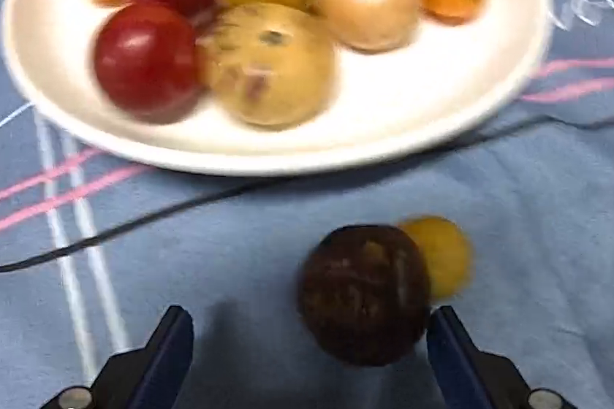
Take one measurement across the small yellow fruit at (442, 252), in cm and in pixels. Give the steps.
Physical size: about 2.6 cm
Endpoints: (425, 216), (461, 291)
Size in the image = sqrt((461 - 425)^2 + (291 - 216)^2) = 83 px
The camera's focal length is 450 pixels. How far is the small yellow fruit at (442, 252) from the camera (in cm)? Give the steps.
Depth = focal length * physical size / size in the image = 450 * 2.6 / 83 = 14.1 cm
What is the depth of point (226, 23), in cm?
14.0
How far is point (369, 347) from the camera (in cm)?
11.6
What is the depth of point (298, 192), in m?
0.16
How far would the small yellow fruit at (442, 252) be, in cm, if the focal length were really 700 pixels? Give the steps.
Depth = focal length * physical size / size in the image = 700 * 2.6 / 83 = 21.9 cm
